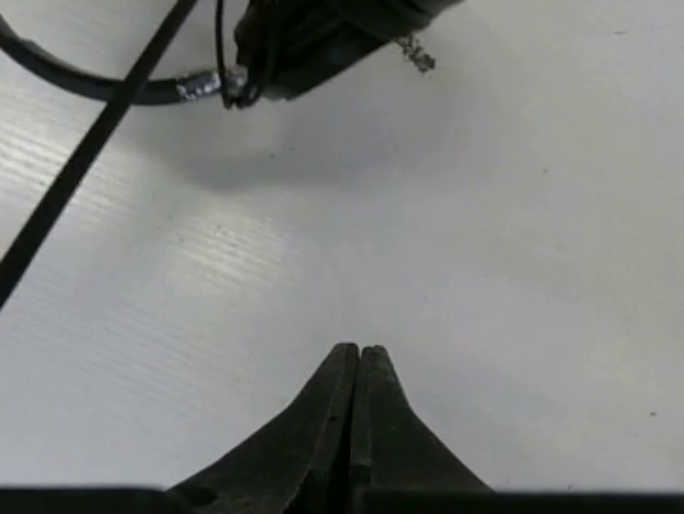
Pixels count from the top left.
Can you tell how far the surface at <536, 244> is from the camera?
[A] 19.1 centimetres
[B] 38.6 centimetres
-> [B]
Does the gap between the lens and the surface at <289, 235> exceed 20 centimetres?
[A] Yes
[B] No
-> [A]
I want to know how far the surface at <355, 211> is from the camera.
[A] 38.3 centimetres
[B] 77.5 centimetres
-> [A]
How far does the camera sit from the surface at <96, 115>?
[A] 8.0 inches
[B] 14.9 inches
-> [B]
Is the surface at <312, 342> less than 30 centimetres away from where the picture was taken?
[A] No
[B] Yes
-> [A]
